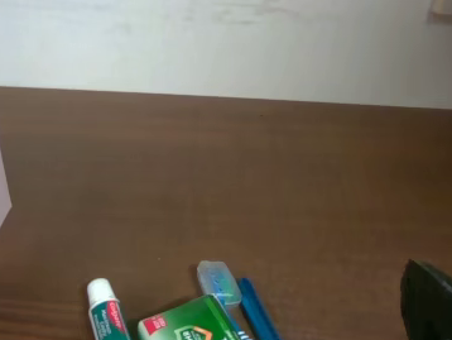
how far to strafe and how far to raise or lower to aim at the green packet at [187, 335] Right 7 mm; down 134 mm.
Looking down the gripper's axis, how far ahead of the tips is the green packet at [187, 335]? 100 mm.
